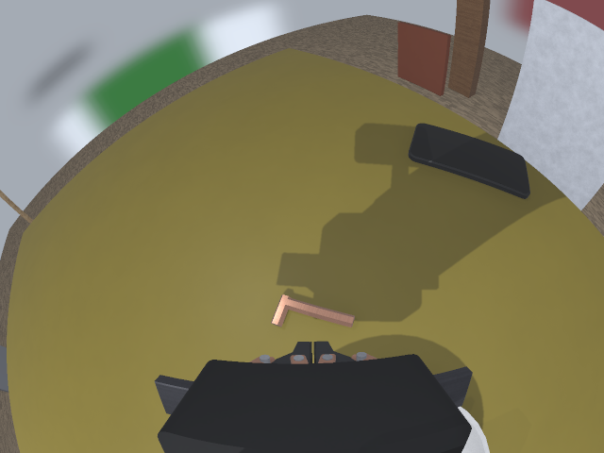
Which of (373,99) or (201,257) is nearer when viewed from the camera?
(201,257)

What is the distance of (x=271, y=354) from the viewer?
0.170 metres

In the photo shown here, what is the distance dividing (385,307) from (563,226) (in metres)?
0.229

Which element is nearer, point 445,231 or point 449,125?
point 445,231

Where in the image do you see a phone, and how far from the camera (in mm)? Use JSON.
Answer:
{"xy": [470, 159], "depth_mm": 226}

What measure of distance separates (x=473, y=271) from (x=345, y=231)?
0.384ft

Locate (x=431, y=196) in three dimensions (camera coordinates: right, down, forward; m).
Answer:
(0.125, -0.029, 0.219)

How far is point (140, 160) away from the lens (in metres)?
0.363

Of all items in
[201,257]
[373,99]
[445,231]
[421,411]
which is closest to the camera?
[421,411]

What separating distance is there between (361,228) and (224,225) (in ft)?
0.441

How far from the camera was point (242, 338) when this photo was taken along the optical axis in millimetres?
180

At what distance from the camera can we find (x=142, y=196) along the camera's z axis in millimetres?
304

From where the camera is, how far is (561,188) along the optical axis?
41.83 inches

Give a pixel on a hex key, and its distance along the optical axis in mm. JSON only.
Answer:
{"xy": [310, 311], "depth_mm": 176}

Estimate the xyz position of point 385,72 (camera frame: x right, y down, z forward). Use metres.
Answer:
(0.866, -1.600, 2.170)

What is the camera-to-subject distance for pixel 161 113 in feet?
1.508

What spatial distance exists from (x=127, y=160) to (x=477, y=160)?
539 millimetres

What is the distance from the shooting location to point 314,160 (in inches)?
10.71

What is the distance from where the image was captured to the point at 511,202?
0.196 metres
